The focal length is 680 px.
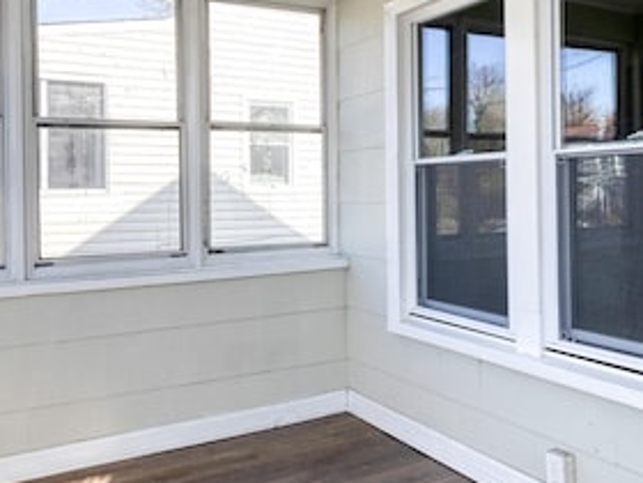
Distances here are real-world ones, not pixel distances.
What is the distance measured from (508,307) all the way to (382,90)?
1.32 m

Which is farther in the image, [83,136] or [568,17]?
[83,136]

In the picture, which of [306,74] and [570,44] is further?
[306,74]

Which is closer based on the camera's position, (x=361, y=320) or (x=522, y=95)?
(x=522, y=95)

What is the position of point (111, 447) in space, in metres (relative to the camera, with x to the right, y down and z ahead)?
(-1.02, 0.98, 3.32)

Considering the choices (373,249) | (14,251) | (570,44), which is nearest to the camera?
(570,44)

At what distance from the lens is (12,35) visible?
10.1 ft

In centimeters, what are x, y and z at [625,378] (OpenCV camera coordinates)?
(104, 46, 239)

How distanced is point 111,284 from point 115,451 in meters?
0.81

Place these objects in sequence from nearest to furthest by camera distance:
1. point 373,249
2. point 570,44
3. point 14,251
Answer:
point 570,44 → point 14,251 → point 373,249

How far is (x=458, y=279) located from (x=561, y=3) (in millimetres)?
1310

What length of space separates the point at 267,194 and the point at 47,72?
130 centimetres

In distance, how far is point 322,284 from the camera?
3.87 meters

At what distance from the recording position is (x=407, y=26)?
11.1 feet

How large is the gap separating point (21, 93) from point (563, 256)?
249 centimetres

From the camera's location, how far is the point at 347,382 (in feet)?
13.0

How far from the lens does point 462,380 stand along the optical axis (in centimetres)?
313

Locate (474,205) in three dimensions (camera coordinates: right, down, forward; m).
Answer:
(0.69, -0.17, 3.10)

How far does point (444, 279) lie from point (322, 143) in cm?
113

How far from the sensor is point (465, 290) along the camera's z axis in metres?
3.20

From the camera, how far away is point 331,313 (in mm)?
3907

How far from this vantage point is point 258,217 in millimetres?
3769

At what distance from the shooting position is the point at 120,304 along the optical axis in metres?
3.33
